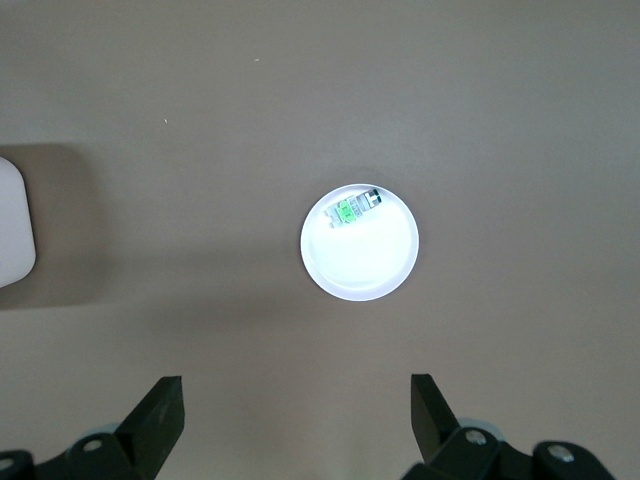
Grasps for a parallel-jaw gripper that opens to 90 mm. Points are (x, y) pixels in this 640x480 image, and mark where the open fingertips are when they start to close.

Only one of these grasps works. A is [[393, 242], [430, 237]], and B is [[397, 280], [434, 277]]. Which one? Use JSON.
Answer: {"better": "A", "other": "finger_hits_object"}

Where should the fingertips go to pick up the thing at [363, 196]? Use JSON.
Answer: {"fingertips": [[308, 282], [327, 267]]}

